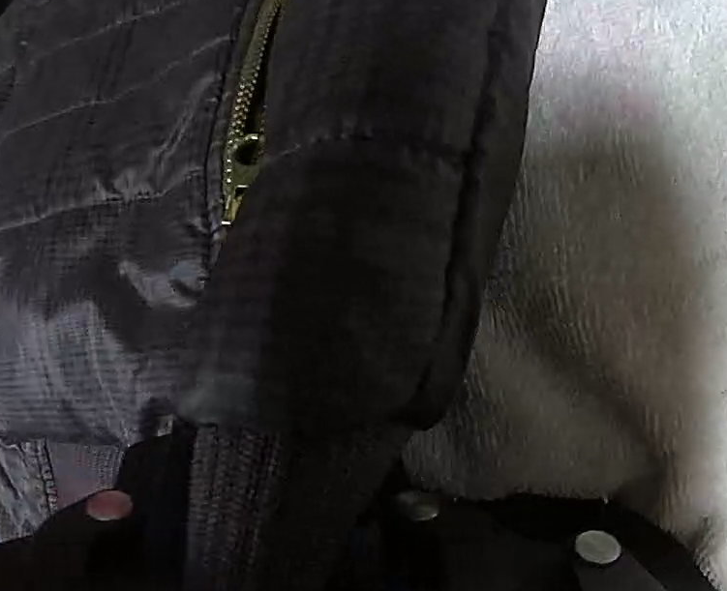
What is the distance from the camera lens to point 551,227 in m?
0.121

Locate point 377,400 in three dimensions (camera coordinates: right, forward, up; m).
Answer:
(0.002, 0.081, -0.014)

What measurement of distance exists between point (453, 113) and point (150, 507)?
0.076 meters

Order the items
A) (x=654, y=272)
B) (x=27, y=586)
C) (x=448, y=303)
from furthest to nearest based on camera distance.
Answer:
(x=654, y=272) > (x=448, y=303) > (x=27, y=586)

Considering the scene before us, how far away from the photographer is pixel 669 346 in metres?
0.103

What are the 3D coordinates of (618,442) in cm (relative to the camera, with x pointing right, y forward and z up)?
(5.0, 10.6, -2.9)

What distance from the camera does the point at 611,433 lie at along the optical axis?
0.107m

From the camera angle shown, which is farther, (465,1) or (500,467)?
(500,467)

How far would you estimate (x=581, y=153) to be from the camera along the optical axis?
121 millimetres

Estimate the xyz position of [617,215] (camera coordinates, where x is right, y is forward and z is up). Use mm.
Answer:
(53, 114, 15)

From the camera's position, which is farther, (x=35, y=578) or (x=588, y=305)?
(x=588, y=305)

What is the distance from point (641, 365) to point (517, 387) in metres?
0.026

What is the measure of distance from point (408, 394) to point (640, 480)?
0.055 metres

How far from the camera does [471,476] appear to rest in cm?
12.0

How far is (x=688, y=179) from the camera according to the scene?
10.7 cm

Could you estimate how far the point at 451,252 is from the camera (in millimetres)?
87

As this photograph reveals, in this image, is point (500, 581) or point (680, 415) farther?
point (680, 415)

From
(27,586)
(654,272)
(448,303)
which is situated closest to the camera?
(27,586)

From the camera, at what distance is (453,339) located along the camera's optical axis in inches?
3.46

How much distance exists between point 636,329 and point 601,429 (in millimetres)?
20

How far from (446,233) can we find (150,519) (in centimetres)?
6.1

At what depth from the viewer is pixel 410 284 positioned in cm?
8.4
